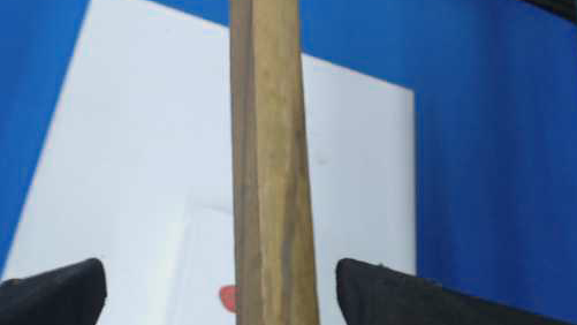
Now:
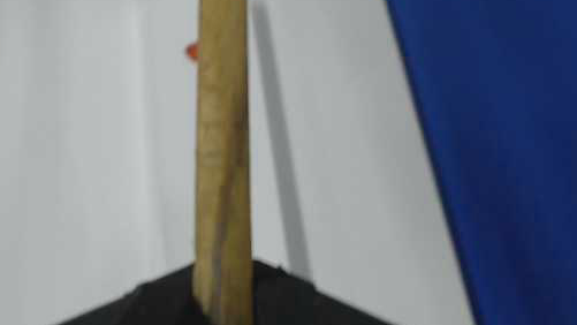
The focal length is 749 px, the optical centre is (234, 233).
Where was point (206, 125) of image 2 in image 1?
moved
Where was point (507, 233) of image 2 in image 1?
out of view
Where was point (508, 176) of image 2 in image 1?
out of view
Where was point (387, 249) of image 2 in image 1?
out of view
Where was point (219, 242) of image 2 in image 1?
moved
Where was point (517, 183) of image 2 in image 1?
out of view
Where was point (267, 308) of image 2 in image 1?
on the gripper
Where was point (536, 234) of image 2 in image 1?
out of view
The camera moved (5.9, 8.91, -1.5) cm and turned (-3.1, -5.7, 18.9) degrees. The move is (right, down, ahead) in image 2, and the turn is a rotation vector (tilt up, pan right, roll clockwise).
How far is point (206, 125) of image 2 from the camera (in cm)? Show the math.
In image 1: it moved, so can't triangulate
Depth: about 13.3 cm
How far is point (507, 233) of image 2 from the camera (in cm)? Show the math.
In image 1: out of view, so can't triangulate
Depth: about 35.8 cm
